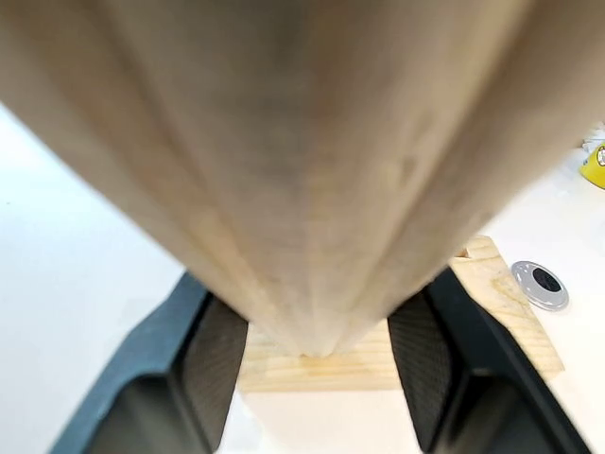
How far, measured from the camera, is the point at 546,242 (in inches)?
10.65

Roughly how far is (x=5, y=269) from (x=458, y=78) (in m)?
0.281

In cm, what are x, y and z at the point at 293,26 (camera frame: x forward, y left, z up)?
(3.5, 0.2, 2.6)

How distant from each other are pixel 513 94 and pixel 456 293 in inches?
1.67

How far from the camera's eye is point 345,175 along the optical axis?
0.158 feet

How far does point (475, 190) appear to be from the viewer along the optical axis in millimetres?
50

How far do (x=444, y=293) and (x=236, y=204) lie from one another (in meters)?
0.050

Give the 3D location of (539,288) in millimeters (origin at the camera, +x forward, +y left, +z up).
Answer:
(238, -191, -40)

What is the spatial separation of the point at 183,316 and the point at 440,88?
63 millimetres

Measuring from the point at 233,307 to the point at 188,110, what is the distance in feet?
0.154

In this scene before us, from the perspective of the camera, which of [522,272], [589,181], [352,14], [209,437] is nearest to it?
[352,14]

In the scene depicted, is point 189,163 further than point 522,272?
No

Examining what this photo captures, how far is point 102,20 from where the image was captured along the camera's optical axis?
0.120 ft

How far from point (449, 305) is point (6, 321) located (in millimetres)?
248

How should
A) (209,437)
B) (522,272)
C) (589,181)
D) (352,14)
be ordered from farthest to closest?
(589,181) > (522,272) > (209,437) > (352,14)

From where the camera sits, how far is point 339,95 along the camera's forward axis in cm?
3.9

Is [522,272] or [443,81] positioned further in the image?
[522,272]

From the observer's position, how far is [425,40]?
36 mm

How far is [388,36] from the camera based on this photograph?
3.5cm

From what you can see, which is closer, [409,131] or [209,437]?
[409,131]

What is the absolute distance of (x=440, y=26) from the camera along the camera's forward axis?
0.035m

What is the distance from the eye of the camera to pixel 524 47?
0.036 m

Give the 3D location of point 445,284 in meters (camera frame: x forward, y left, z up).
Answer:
(0.068, -0.032, -0.010)
